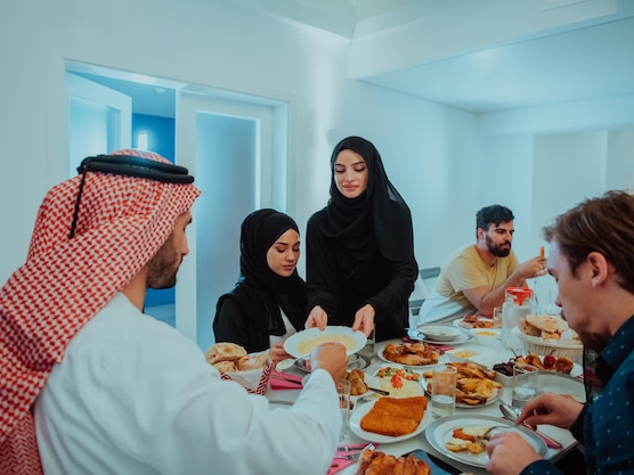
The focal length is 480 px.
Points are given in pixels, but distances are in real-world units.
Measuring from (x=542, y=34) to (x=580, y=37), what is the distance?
0.28 m

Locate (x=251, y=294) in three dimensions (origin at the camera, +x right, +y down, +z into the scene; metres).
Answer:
(-0.34, 0.30, 2.49)

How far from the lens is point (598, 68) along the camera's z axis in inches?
158

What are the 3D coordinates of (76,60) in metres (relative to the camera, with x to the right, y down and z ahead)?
(-1.40, -1.03, 2.75)

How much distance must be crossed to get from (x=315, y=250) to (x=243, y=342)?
26.0 inches

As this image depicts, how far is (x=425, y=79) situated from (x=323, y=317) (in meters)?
3.11

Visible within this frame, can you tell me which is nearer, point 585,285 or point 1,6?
point 585,285

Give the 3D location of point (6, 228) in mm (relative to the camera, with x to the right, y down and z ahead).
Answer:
(-1691, -50, 2559)

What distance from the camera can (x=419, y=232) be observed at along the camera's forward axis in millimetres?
5396

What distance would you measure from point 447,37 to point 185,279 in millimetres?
2686

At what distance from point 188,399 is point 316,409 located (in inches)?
12.3

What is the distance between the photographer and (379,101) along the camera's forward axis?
4704mm

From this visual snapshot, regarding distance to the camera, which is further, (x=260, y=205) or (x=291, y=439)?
(x=260, y=205)

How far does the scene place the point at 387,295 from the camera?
233cm

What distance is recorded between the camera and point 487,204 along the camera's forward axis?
6298 mm

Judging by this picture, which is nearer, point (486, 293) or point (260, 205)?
point (486, 293)

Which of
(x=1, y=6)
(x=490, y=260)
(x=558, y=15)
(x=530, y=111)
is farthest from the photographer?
(x=530, y=111)

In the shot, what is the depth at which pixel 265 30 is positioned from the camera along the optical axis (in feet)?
12.1

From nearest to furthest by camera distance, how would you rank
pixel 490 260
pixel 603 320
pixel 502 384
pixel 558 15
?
pixel 603 320, pixel 502 384, pixel 558 15, pixel 490 260

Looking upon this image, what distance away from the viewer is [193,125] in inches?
139

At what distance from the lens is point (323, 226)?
272 centimetres

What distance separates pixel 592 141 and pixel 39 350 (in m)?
7.34

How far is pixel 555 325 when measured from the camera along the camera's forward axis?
6.49 feet
